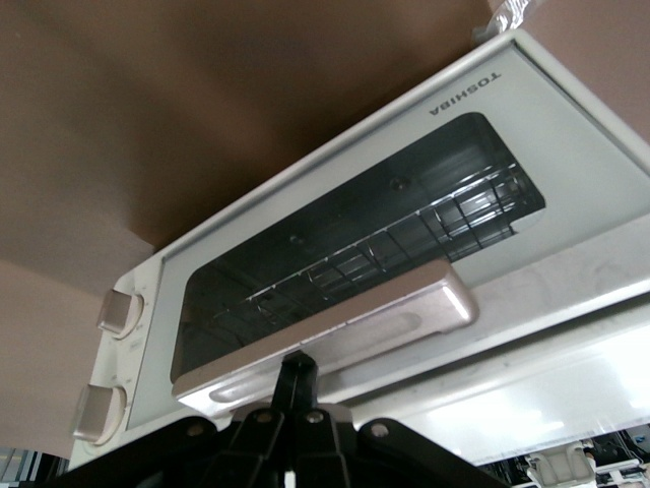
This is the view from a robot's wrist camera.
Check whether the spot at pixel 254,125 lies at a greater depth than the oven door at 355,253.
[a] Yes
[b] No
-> a
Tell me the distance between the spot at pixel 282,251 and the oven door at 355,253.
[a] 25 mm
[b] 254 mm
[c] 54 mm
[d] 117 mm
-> c
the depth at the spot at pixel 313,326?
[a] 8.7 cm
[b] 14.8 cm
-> b
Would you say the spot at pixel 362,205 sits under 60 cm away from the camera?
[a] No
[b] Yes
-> b
